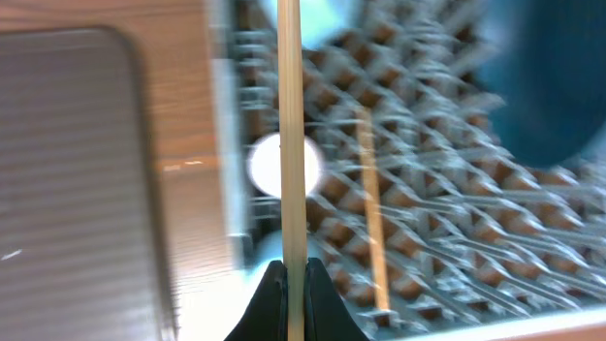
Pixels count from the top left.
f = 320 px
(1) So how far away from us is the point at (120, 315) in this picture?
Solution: The point at (120, 315) sits about 35.3 cm away.
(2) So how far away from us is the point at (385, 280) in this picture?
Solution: The point at (385, 280) sits about 37.8 cm away.
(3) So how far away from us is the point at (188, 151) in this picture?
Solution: The point at (188, 151) sits about 37.0 cm away.
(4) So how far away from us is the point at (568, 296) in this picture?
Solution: The point at (568, 296) sits about 39.2 cm away.
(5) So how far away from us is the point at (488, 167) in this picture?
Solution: The point at (488, 167) sits about 38.9 cm away.
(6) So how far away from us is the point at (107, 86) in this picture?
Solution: The point at (107, 86) sits about 36.1 cm away.
